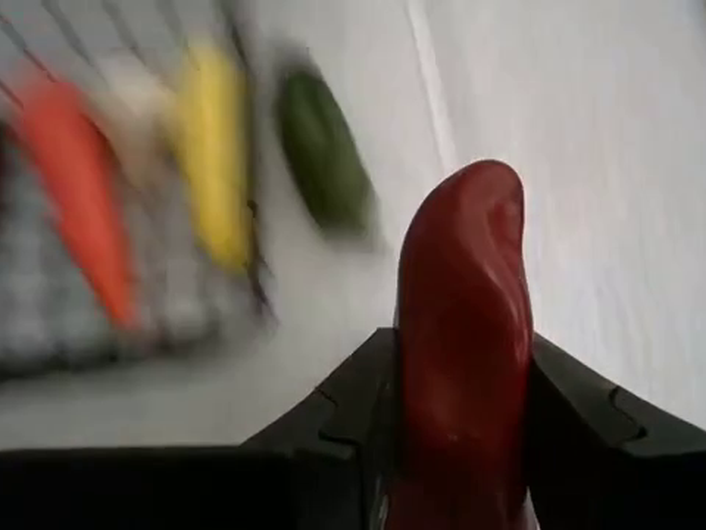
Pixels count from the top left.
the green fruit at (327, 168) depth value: 25.7 cm
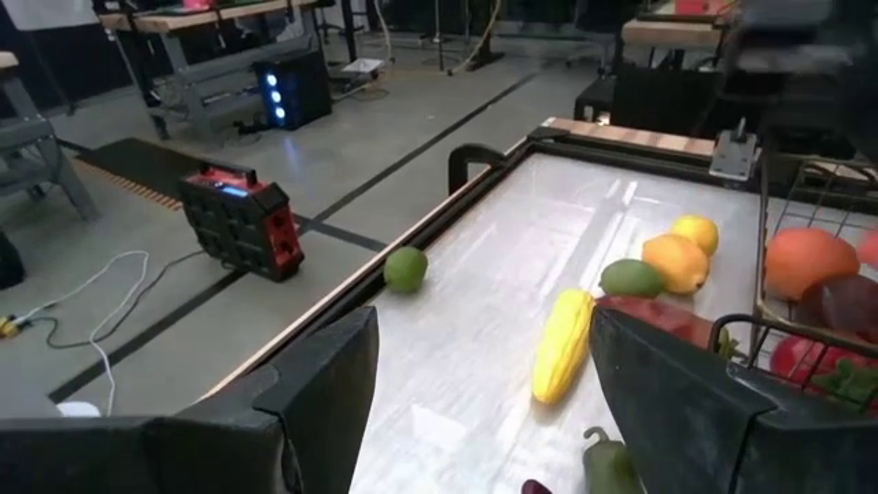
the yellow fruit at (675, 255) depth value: 45.1 cm
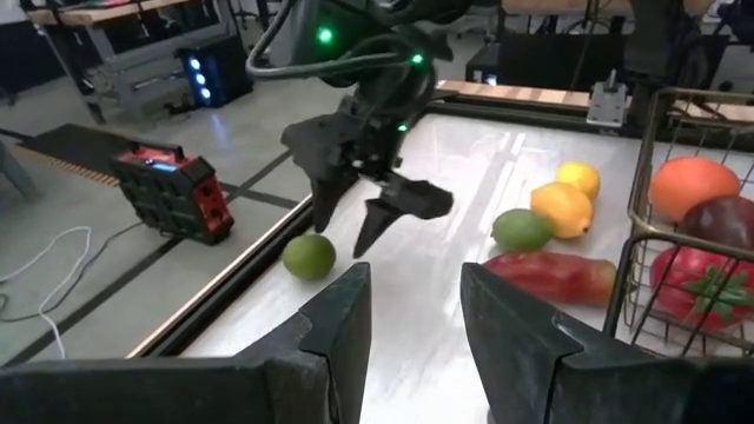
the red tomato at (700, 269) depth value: 29.5 cm
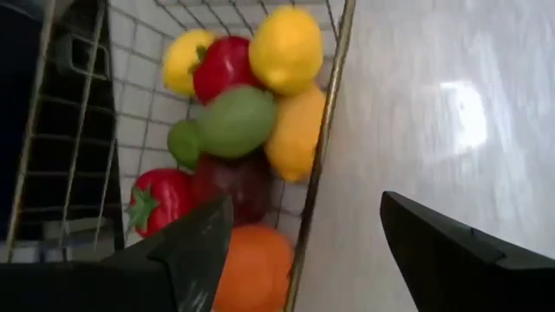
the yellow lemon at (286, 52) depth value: 18.2 cm
